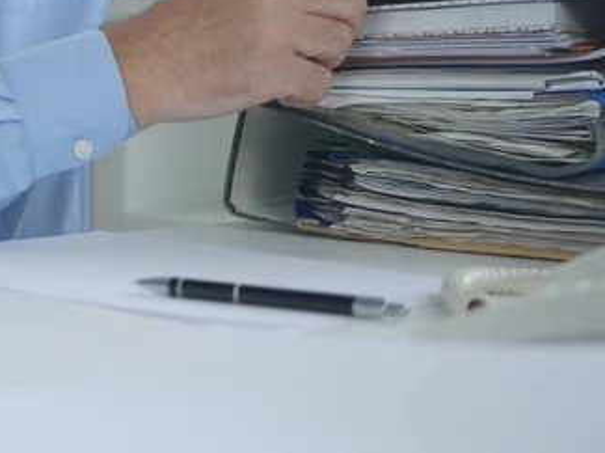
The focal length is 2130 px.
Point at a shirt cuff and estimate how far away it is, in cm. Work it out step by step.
Location: (69, 101)
Edge pixels: (62, 40), (79, 164)
Apparent span = √((79 - 62)² + (164 - 40)²) = 125 px
Actual span ≈ 7.8 cm
Depth = focal length × actual span / apparent span = 2130 × 7.8 / 125 = 132.9 cm
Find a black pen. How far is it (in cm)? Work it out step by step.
Location: (274, 297)
Edge pixels: (138, 282), (406, 312)
Apparent span = √((406 - 138)² + (312 - 282)²) = 270 px
Actual span ≈ 13.4 cm
Depth = focal length × actual span / apparent span = 2130 × 13.4 / 270 = 105.7 cm
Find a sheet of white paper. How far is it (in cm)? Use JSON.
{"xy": [157, 256], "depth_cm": 124.0}
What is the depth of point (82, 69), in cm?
131.4
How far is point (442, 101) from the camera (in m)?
1.275
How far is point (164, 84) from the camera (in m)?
1.310
